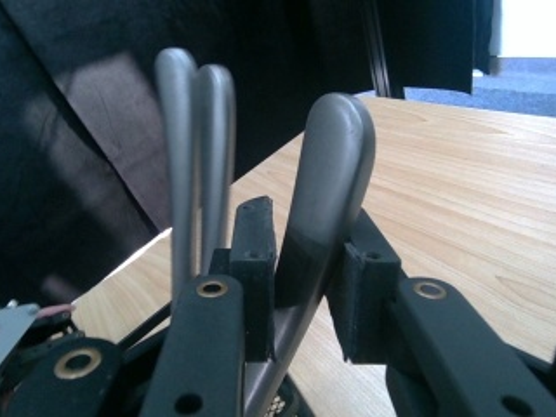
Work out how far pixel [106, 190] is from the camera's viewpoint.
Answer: 1.13 m
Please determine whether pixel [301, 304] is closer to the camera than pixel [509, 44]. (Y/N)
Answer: Y
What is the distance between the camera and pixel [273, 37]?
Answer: 1.28 m
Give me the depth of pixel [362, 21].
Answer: 1.40 m
